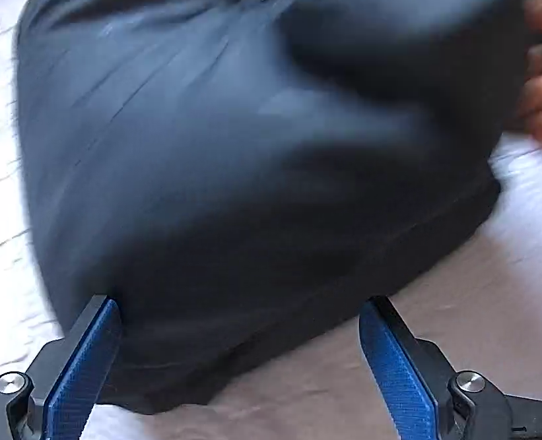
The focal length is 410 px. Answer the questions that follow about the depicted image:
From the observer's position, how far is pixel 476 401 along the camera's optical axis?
68 mm

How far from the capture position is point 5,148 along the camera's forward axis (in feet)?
0.838

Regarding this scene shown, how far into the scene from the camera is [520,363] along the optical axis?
217 millimetres

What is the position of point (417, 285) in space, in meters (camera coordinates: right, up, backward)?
(0.091, -0.041, -0.238)

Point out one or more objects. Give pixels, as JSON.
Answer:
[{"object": "dark coat", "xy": [250, 119]}]

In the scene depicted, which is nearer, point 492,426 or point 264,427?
point 492,426

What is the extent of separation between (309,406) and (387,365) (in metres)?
0.130

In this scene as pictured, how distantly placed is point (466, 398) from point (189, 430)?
16.6 centimetres

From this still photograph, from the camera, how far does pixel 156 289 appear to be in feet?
0.361

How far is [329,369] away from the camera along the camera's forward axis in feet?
0.716

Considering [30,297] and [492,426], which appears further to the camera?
[30,297]

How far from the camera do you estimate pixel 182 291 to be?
111mm

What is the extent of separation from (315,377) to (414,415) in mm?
148

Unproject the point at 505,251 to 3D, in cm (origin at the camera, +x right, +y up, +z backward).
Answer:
(16.8, -2.5, -25.7)

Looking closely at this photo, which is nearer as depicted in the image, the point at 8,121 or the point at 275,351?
the point at 275,351

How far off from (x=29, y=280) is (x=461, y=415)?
23.3cm

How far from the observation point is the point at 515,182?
0.927 feet

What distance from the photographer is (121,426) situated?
186 millimetres
